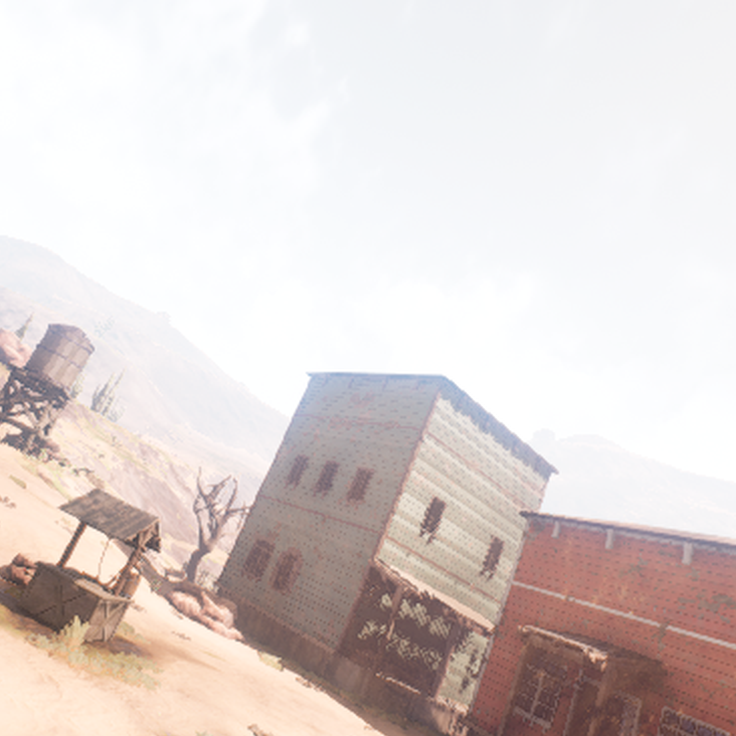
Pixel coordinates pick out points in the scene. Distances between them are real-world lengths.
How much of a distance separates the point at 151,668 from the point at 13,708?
4.78 metres

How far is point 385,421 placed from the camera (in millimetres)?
25476

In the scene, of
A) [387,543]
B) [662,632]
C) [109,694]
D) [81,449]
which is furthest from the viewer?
[81,449]

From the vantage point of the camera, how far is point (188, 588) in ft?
71.7

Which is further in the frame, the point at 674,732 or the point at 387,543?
the point at 387,543

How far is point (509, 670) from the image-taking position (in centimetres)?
1873

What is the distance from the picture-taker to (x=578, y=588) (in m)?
18.4

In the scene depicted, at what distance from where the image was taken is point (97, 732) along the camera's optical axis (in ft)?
23.4

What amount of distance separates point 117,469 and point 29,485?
20.0 metres

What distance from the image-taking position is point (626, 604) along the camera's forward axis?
676 inches

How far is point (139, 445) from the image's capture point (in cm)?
5365

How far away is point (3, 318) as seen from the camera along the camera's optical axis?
73.9 meters

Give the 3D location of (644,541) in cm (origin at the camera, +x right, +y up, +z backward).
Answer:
(699, -443, -1764)

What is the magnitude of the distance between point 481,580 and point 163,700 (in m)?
18.4

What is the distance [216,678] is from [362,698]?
314 inches

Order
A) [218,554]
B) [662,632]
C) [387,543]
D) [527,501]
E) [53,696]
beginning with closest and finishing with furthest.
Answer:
[53,696] → [662,632] → [387,543] → [527,501] → [218,554]

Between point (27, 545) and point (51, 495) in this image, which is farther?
point (51, 495)

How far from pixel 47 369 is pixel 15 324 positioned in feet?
169

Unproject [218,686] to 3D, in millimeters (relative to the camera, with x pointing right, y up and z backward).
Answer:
(-2926, -6051, -12319)

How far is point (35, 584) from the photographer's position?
1119cm

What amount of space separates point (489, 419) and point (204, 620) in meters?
13.0

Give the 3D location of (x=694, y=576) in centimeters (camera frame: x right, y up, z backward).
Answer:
(756, -485, -1627)

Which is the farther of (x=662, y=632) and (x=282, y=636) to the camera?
(x=282, y=636)
